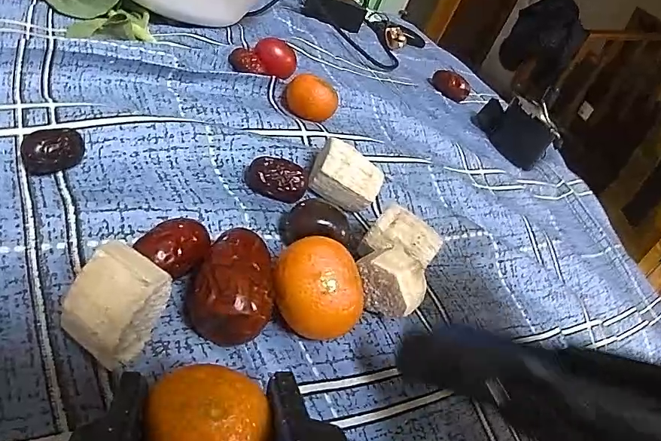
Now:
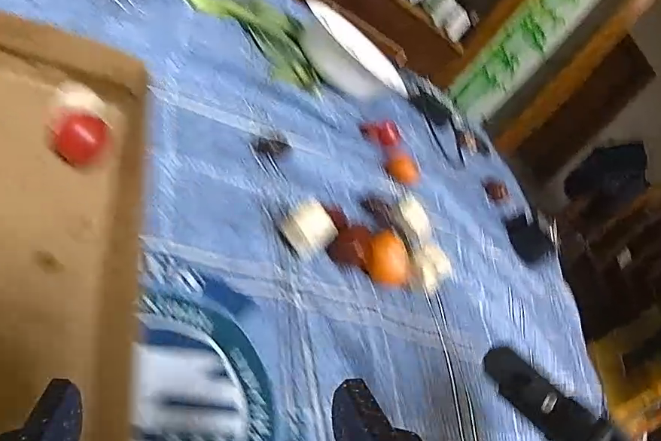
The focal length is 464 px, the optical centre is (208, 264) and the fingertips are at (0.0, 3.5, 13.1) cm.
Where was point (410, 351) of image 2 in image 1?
[406, 435]
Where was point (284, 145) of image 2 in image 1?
[71, 141]
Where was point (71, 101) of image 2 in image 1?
out of view
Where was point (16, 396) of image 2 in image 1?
out of view
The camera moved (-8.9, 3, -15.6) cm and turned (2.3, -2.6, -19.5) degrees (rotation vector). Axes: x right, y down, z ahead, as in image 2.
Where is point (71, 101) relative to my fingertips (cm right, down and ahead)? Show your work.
Same point in image 1: out of view, so can't triangulate
Depth: about 24.3 cm
Right of the camera: about -7.7 cm
Down from the camera: about -9.2 cm
From the fingertips = (right, down, depth) - fingertips = (-7.7, -9.2, 24.3) - (0.0, 3.5, 13.1) = (-7.7, -12.7, 11.2) cm
Between the fingers? no
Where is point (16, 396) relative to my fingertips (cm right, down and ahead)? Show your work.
Same point in image 1: out of view, so can't triangulate
Depth: about 16.3 cm
Right of the camera: about -7.4 cm
Down from the camera: about 5.1 cm
From the fingertips = (right, down, depth) - fingertips = (-7.4, 5.1, 16.3) - (0.0, 3.5, 13.1) = (-7.4, 1.6, 3.2) cm
Between the fingers? no
